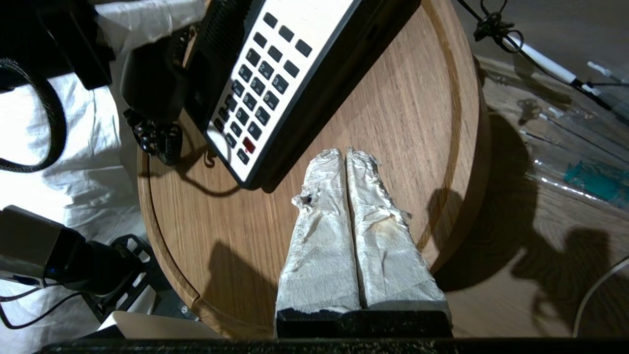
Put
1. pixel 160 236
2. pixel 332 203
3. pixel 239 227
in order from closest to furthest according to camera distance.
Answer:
1. pixel 332 203
2. pixel 239 227
3. pixel 160 236

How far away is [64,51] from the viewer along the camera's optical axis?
0.206 metres

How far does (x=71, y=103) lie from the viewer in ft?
1.679

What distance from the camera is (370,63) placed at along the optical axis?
0.820 ft

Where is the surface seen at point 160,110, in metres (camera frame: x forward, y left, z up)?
(0.283, 0.138, 0.063)

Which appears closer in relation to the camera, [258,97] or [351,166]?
[351,166]

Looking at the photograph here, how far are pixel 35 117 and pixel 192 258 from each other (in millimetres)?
387

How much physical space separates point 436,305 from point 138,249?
27.69 inches

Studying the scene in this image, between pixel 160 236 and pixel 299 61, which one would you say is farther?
pixel 160 236

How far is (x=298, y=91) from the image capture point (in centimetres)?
23.6

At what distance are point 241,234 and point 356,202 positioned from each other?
24.4cm

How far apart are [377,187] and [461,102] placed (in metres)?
0.147

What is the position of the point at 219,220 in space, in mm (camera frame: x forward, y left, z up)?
(336, 101, -43)

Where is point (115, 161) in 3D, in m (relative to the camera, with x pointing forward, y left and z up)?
(0.599, 0.381, 0.037)

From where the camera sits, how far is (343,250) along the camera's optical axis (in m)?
0.078

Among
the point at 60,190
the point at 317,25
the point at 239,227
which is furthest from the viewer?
the point at 60,190

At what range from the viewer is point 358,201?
94mm

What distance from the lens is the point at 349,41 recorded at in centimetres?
22.3

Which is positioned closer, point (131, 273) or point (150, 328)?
point (150, 328)

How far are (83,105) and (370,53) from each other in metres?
0.503

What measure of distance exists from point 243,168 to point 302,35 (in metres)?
0.120

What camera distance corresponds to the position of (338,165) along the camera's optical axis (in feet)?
0.352

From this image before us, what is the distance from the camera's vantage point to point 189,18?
0.244 metres
